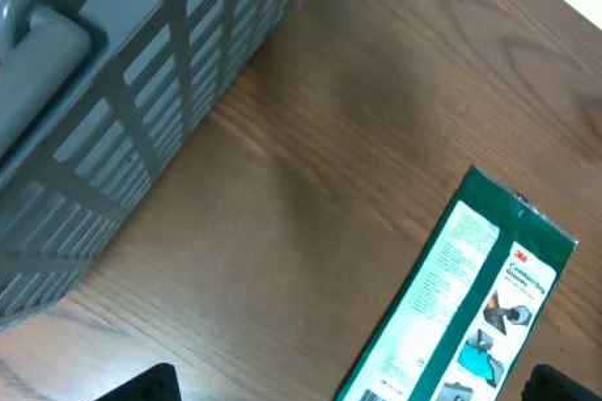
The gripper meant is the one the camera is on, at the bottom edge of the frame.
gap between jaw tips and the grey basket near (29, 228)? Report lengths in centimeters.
13.6 cm.
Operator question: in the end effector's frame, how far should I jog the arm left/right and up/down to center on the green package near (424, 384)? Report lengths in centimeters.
6.3 cm to the right, 21.0 cm down.
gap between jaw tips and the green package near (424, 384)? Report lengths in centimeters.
30.3 cm.
